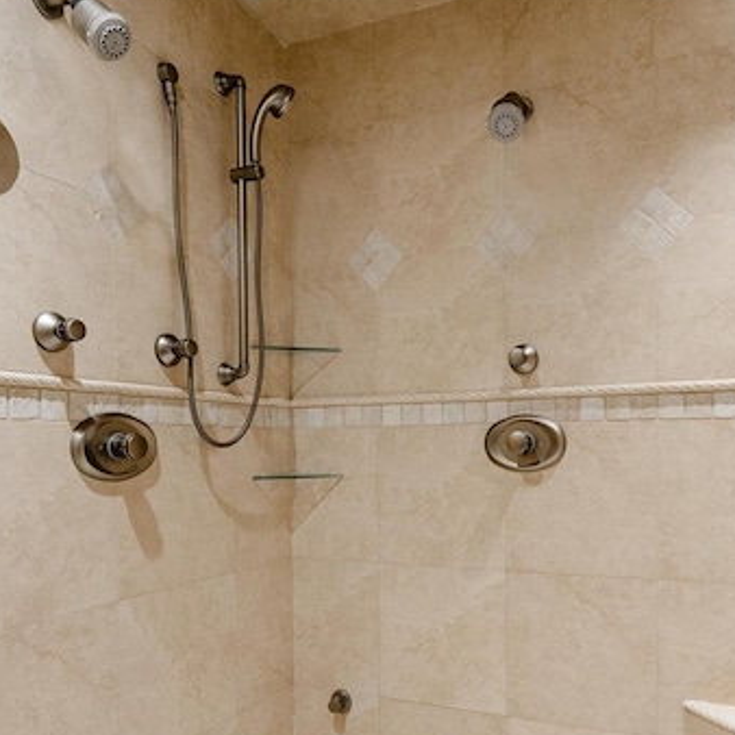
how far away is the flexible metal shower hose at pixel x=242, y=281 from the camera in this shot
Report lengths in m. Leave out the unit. 1.81
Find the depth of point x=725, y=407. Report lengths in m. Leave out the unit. 1.66
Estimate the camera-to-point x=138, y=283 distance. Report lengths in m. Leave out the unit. 1.61
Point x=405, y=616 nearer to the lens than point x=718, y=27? No.
